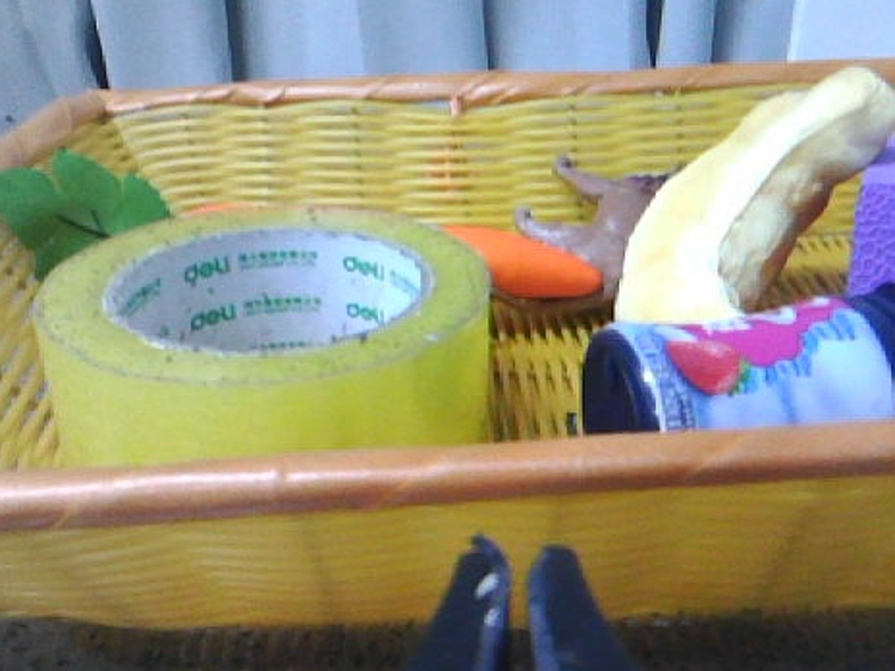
> Which way should a wrist camera swing, left or right, to re-center its view from the glossy printed can at x=822, y=359 to the carrot at x=531, y=268?
left
> To wedge a folded napkin into the gap between the glossy printed can at x=822, y=359 and the carrot at x=531, y=268, which side of the glossy printed can at x=822, y=359 should it go against, from the camera's view: right or left?
left
> Turn this photo upside down. Is the gripper then to the left or right of the tape at x=313, y=326?
left
> A helper must lay a rope straight from the camera to one object. Which requires the shortest rope, the carrot at x=531, y=268 or the glossy printed can at x=822, y=359?
the glossy printed can
